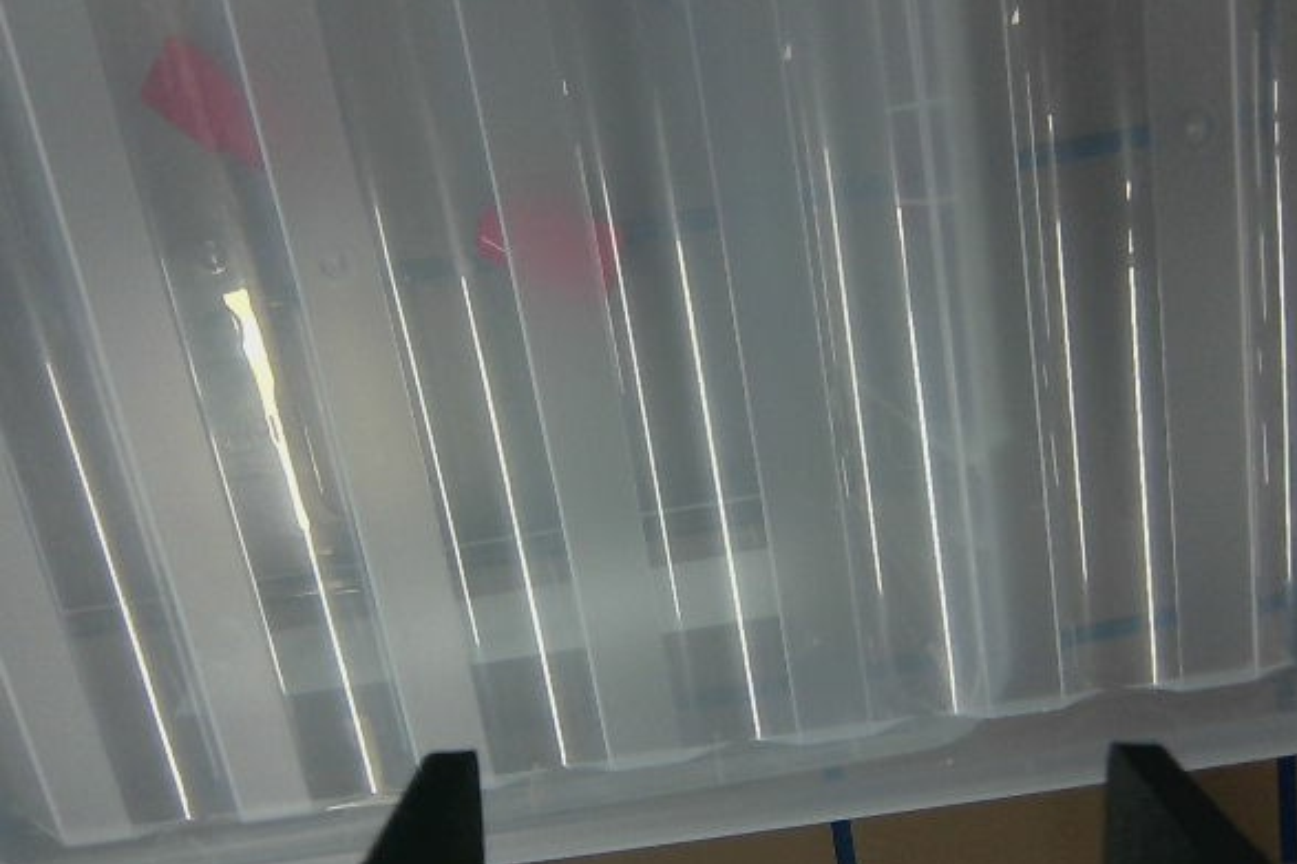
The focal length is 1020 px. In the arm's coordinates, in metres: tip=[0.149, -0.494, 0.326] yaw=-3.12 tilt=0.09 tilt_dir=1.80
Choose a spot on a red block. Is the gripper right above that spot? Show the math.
Red block: at (188, 89)
Going straight down, the gripper lands at: (742, 496)
Error right in the picture ≈ -0.153 m
Error up in the picture ≈ 0.122 m
Picture right, in the arm's axes = (cos(yaw), sin(yaw)) = (cos(-3.12), sin(-3.12)) = (-1.000, -0.022)
Picture up, in the arm's axes = (-sin(yaw), cos(yaw)) = (0.022, -1.000)
Move = error right × picture right + error up × picture up = -0.153 × (-1.000, -0.022) + 0.122 × (0.022, -1.000) = (0.156, -0.119) m
Target = tip + move = (0.149, -0.494) + (0.156, -0.119) = (0.305, -0.613) m
Length of the move = √(0.156² + (-0.119)²) = 0.196 m
Lined up (within 0.02 m)? 0.196 ≥ 0.02, so no
